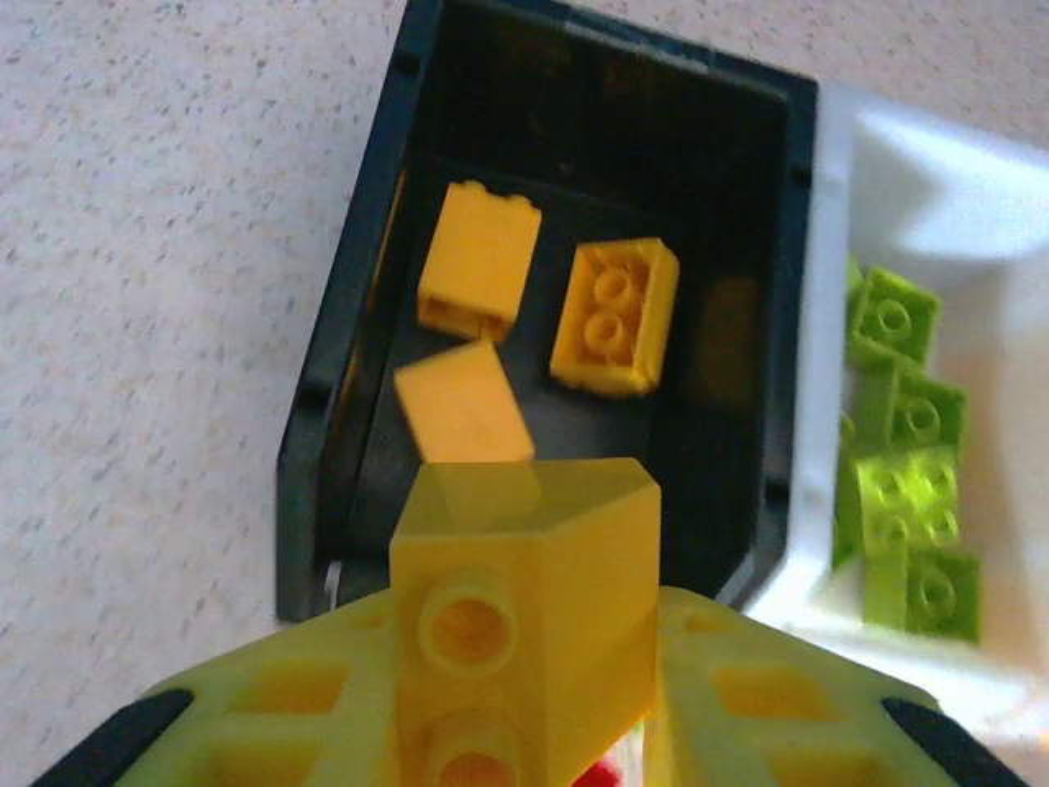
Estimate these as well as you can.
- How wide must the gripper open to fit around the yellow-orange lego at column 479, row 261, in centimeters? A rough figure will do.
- 3 cm wide.
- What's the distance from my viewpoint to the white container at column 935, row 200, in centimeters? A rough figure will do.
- That's 21 cm.
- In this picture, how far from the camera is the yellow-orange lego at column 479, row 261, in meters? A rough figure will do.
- Roughly 0.20 m.
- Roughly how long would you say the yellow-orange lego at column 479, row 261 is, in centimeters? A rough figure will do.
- close to 5 cm
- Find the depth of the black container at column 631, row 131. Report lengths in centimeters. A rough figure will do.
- I'd estimate 21 cm.
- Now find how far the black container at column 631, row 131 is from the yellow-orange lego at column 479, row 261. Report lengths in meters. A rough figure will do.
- It comes to 0.07 m.
